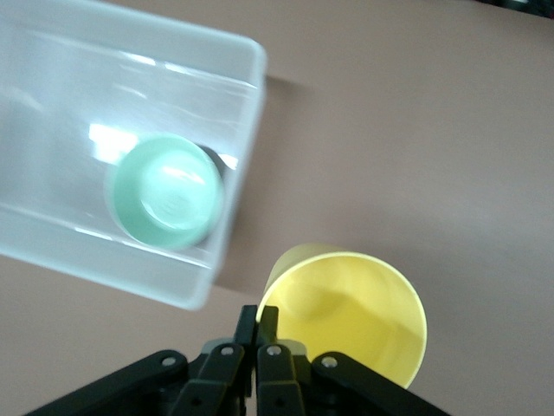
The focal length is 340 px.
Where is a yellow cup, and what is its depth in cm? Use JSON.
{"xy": [343, 301], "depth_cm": 23.1}
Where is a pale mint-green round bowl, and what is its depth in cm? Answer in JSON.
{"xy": [166, 185], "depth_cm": 39.2}
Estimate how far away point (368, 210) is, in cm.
38.0
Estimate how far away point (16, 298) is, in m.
0.414
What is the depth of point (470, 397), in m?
0.391
